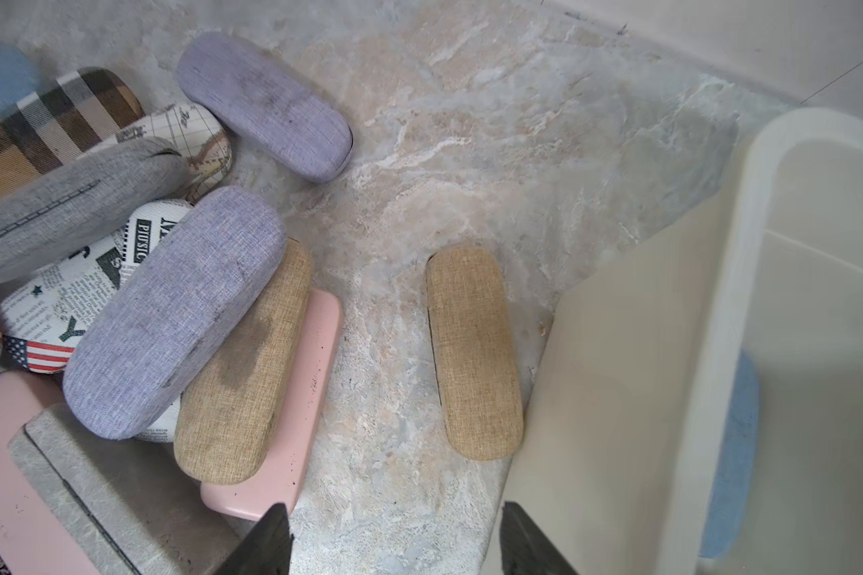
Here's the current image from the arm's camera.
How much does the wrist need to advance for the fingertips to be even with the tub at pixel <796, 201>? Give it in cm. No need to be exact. Approximately 12 cm.
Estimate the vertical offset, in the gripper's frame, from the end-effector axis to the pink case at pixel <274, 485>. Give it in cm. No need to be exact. Down: 12 cm.
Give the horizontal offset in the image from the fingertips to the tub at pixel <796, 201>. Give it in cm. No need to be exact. Right: 21 cm.
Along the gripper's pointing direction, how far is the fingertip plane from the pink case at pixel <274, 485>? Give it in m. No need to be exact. Approximately 0.11 m.
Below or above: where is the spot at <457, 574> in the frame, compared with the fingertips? Below.
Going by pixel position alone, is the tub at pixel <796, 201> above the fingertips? Yes.
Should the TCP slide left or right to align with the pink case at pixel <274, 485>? Left.
